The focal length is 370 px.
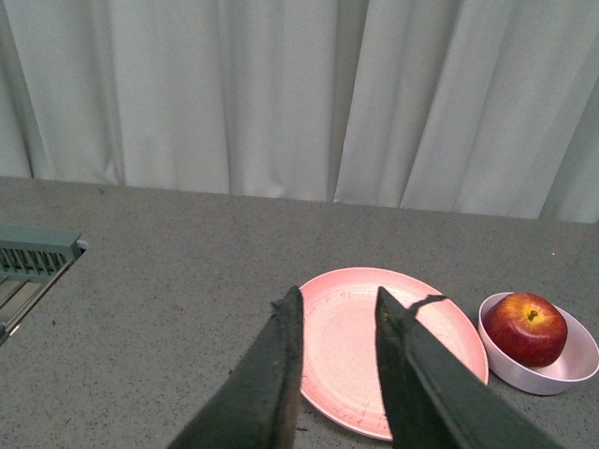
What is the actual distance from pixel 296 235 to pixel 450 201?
1.016 feet

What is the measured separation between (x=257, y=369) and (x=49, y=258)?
0.653 metres

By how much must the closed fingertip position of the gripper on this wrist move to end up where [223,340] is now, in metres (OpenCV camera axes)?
(-0.099, 0.110, 0.335)

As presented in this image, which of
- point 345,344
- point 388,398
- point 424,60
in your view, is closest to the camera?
point 388,398

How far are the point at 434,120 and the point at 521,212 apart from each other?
0.895 ft

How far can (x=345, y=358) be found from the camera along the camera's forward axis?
41.4cm

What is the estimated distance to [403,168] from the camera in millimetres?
690

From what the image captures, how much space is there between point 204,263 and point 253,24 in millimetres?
373

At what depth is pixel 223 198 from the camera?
28.42 inches

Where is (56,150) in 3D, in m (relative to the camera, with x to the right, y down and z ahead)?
(-0.467, -0.155, 0.714)

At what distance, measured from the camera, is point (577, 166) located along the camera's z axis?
2.203 ft

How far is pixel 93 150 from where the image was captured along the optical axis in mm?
721

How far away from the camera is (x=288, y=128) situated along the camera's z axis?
0.659 meters

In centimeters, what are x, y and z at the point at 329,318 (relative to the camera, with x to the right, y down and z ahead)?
(3.8, 10.9, 46.0)

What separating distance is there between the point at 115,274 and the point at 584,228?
2.694 ft

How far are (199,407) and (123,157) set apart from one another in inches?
21.42

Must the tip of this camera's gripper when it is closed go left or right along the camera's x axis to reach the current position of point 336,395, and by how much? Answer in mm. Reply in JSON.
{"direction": "right", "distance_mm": 28}

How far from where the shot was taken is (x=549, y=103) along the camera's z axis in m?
0.598

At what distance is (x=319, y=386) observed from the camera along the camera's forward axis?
1.256 feet

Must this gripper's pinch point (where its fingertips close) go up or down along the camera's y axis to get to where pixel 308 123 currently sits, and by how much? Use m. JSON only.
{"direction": "up", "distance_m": 0.204}

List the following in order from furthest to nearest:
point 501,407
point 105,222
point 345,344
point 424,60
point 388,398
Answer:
point 105,222 > point 424,60 > point 345,344 > point 388,398 > point 501,407

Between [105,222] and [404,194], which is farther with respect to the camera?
[404,194]

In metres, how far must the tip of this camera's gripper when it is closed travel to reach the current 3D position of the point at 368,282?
0.414

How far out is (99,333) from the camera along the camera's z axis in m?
0.437

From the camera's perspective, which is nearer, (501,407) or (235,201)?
(501,407)

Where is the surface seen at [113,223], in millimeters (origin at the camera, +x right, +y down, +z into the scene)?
(-315, -12, 633)
